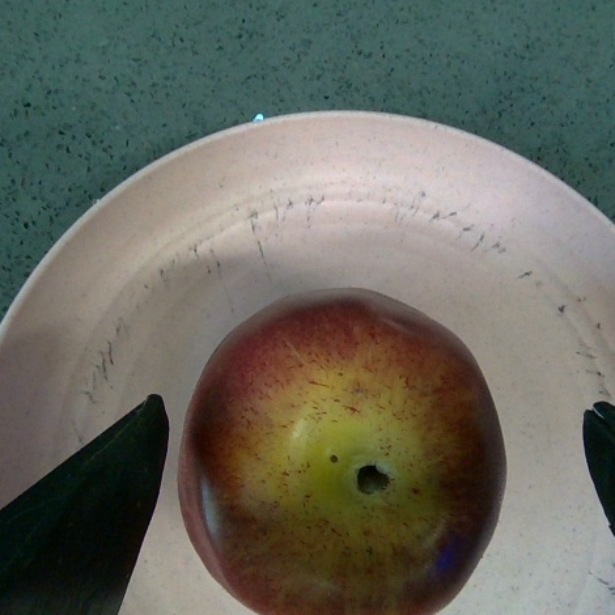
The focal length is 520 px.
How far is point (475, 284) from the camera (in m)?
0.194
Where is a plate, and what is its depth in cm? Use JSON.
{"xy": [420, 212], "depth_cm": 19.7}
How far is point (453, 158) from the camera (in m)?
0.189
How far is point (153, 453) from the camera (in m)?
0.093
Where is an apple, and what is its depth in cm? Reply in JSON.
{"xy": [342, 463], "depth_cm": 9.7}
